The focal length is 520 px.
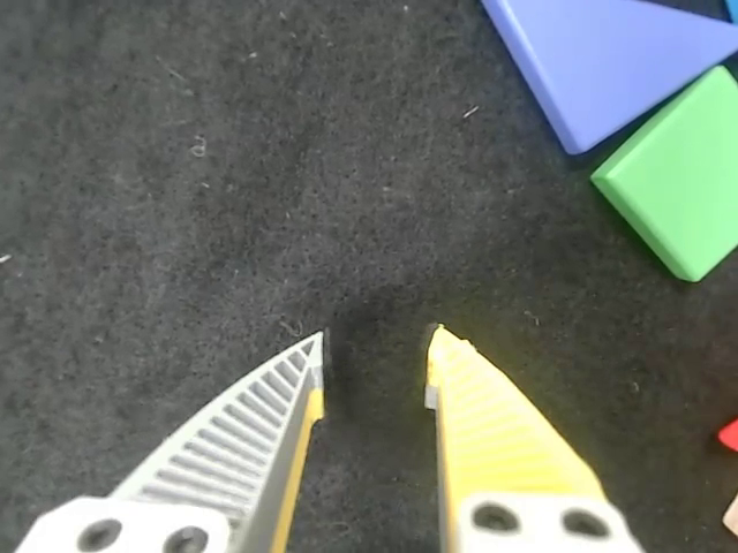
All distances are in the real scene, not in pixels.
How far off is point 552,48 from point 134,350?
121 mm

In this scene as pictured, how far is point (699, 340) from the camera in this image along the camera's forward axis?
5.33 inches

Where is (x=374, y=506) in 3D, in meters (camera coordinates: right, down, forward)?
(0.005, 0.062, 0.138)

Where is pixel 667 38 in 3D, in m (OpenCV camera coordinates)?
(0.069, -0.051, 0.116)

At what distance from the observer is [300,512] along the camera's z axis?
13.8 centimetres

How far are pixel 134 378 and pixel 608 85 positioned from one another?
131mm

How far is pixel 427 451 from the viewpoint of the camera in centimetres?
13.6

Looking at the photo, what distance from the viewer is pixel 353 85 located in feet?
0.404

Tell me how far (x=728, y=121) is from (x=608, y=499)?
9.9cm

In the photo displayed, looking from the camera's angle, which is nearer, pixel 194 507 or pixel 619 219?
pixel 194 507

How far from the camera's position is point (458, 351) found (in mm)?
116

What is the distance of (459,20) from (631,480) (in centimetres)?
12.6

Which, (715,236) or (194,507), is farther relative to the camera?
(715,236)

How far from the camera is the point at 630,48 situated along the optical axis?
116 mm

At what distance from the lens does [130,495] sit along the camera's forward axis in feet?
0.261

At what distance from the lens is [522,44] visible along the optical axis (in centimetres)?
11.6

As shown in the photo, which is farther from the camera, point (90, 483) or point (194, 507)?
point (90, 483)

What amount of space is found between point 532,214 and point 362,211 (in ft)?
0.137

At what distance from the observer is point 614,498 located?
0.141 m

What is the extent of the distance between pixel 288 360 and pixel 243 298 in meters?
0.023

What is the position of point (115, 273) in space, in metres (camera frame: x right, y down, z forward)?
(-0.058, 0.001, 0.127)
